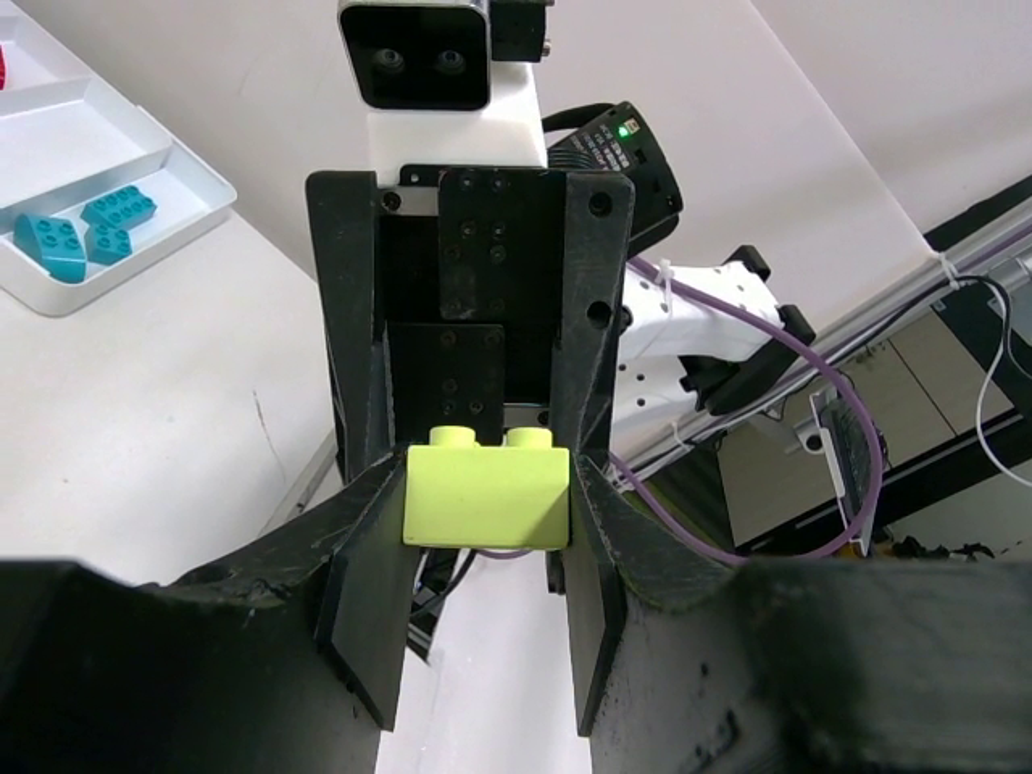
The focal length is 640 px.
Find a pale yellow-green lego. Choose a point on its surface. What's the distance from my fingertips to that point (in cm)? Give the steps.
Where the fingertips would meet: pixel (490, 463), depth ≈ 14.9 cm
Pale yellow-green lego: pixel (474, 495), depth ≈ 12.3 cm
Forward = object depth − fingertip depth = 12.3 − 14.9 = -2.6 cm
Right of the fingertips ≈ -0.2 cm
Down from the fingertips ≈ 0.3 cm
Total distance = √(forward² + right² + down²) = √((-2.6)² + (-0.2)² + 0.3²) = 2.6 cm
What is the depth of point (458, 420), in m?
0.22
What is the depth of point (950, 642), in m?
0.03
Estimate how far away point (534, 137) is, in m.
0.21
